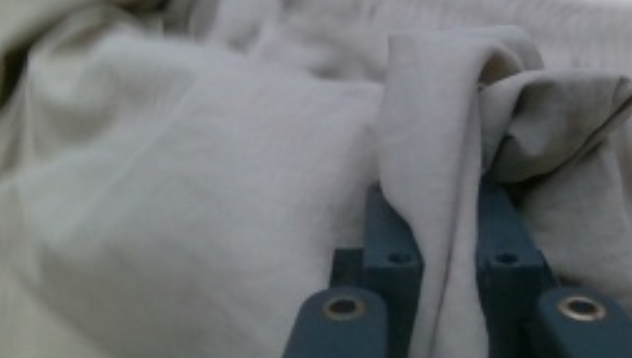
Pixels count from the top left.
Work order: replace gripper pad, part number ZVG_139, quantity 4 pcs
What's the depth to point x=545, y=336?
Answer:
2.5 in.
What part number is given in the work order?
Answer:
The part number is ZVG_139.
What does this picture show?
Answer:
It shows a dark gripper with a fold of light-coloured cloth between its jaws.
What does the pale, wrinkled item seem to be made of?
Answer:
Woven cloth
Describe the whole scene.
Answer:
A pale grey-beige cloth with soft folds fills most of the view. At the lower right, a dark blue-grey gripper has a fold of the cloth between its two jaws. The picture is a little blurry.
